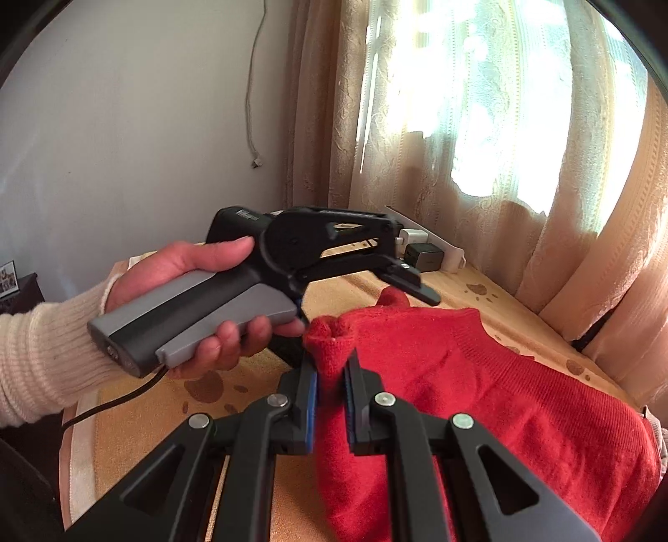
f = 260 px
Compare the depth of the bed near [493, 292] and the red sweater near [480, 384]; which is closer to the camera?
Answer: The red sweater is closer to the camera.
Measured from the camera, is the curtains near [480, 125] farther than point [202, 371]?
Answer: Yes
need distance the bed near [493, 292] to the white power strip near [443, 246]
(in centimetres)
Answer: About 12.7 centimetres.
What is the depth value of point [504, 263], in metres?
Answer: Roughly 0.404 metres.
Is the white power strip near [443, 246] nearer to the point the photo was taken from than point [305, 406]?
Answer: No
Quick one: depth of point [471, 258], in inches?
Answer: Estimated at 18.1 inches.
